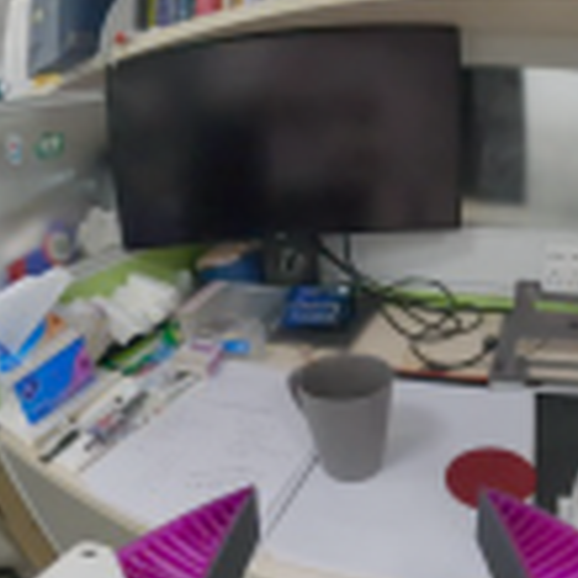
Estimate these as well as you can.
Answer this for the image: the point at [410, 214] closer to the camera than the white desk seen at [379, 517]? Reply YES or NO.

NO

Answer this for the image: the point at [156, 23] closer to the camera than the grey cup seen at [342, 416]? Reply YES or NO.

NO

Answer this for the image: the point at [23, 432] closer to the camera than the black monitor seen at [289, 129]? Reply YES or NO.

YES

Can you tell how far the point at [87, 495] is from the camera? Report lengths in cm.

Depth: 43.0cm.

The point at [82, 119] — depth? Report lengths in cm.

The camera is 64.7cm from the point at [82, 119].

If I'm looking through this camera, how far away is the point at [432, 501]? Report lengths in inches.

Maybe 14.3in.

